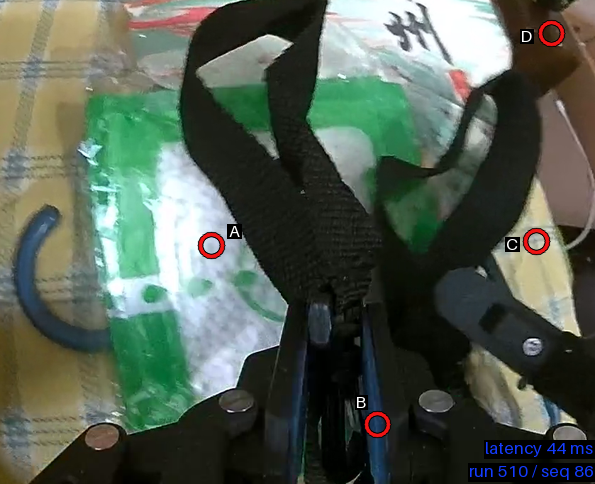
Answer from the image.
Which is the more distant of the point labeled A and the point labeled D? point labeled D
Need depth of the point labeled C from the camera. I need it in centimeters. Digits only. 23.3
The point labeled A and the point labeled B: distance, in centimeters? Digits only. 7.6
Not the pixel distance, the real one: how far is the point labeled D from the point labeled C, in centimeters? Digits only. 32.1
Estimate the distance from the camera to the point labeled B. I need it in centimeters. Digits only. 7.5
